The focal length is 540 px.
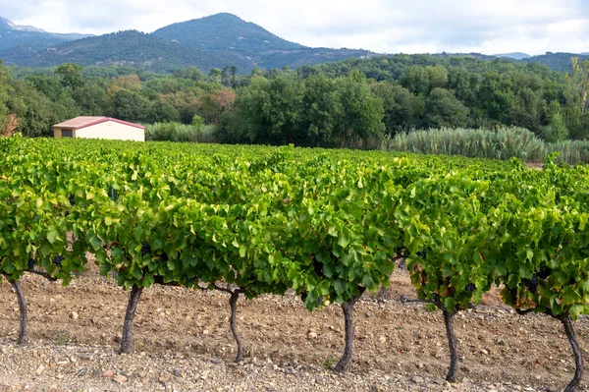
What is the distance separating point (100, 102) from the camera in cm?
7431

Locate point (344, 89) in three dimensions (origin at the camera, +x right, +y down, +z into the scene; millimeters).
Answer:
(3924, -8392, 42656)

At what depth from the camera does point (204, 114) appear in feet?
235

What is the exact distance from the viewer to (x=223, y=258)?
5.73 meters

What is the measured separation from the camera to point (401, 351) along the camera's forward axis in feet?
21.8

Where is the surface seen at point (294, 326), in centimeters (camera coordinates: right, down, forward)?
(-1, 176, 725)

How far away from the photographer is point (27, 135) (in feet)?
168

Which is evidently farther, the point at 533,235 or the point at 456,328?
the point at 456,328

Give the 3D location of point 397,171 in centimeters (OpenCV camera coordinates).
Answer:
(152, -36, 799)

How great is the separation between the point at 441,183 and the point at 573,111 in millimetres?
49192

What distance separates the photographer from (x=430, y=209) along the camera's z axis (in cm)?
631

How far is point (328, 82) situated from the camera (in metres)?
43.9

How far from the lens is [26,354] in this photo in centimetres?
575

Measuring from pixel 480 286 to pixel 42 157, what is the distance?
10.8 metres

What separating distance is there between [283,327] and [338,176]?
2.76 m

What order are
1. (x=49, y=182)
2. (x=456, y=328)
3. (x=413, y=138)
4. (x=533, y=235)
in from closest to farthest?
(x=533, y=235)
(x=456, y=328)
(x=49, y=182)
(x=413, y=138)

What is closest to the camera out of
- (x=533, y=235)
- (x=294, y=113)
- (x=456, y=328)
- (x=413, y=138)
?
(x=533, y=235)

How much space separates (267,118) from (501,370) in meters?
39.2

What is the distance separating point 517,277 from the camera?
5.39 metres

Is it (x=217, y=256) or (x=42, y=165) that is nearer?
(x=217, y=256)

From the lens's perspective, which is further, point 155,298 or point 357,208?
point 155,298

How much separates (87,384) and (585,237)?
4.96m

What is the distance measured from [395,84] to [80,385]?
177 feet
